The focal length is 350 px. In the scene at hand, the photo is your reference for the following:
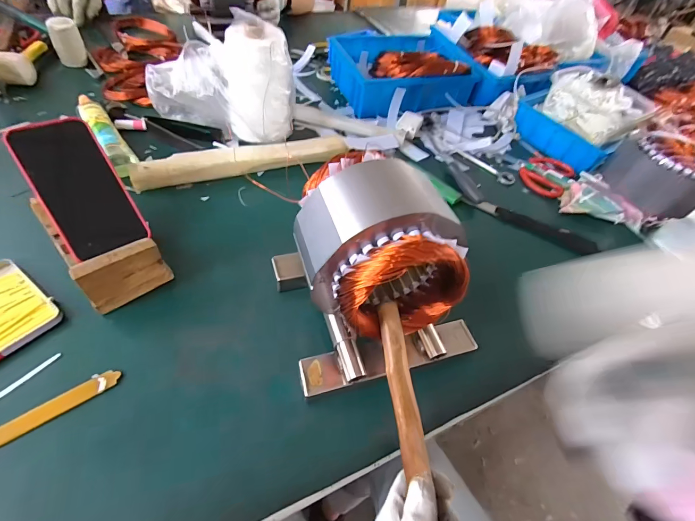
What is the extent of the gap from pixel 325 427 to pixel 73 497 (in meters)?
0.215

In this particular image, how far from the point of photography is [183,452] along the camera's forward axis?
319mm

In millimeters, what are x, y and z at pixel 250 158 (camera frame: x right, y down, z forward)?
(-153, -161, 548)

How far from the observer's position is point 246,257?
461 mm

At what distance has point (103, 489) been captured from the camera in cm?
29.6

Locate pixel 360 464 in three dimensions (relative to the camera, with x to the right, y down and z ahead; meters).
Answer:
(0.012, 0.191, 0.325)

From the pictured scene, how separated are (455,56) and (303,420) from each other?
779mm

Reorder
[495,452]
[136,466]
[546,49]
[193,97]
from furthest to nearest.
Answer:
[495,452] > [546,49] > [193,97] > [136,466]

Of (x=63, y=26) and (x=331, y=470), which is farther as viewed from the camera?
(x=63, y=26)

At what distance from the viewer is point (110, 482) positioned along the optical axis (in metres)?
0.299

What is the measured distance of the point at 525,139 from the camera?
27.49 inches

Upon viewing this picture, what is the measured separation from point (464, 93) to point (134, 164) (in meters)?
0.622

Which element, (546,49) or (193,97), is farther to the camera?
(546,49)

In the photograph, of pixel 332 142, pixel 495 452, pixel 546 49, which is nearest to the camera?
pixel 332 142

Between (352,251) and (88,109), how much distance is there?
1.785 ft

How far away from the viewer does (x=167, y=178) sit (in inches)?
19.94

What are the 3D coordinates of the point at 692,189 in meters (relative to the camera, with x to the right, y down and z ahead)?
(0.509, -0.105, 0.515)

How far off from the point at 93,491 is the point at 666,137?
2.644 ft

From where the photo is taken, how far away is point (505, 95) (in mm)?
714

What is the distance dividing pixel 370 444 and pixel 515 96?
696mm

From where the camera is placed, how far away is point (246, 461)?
318mm

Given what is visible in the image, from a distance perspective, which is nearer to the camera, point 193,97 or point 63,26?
point 193,97

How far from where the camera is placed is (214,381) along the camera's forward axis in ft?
1.141
